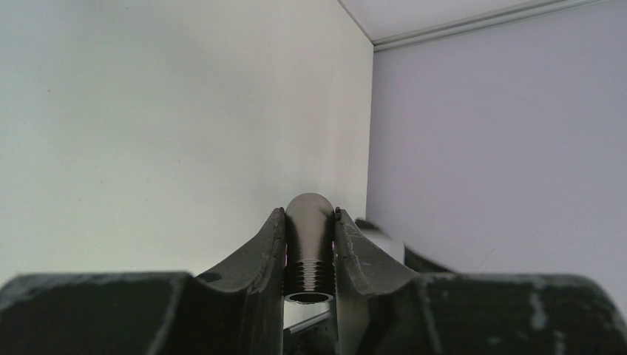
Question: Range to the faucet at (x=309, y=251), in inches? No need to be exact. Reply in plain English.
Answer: Looks like 5 inches.

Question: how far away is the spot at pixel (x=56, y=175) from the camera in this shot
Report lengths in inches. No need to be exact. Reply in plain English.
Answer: Depth: 11 inches.

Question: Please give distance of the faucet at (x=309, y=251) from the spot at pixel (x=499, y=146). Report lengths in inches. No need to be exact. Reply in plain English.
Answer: About 31 inches apart.

